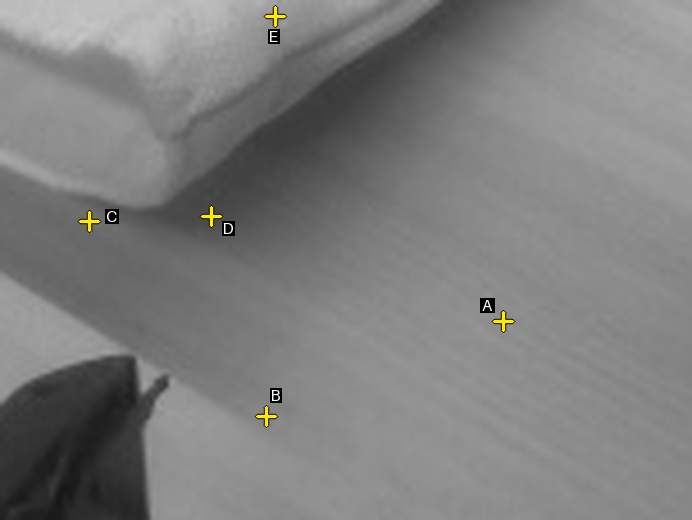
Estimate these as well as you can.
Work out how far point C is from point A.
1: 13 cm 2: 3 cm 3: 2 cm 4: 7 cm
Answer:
4
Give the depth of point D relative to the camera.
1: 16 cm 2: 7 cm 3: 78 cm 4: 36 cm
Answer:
1
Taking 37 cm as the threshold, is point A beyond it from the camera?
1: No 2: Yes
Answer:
1
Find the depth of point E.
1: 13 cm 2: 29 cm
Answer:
1
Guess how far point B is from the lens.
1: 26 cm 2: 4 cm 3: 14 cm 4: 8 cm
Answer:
3
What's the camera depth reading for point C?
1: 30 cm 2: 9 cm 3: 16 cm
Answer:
3
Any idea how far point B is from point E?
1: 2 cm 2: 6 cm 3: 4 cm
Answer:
2
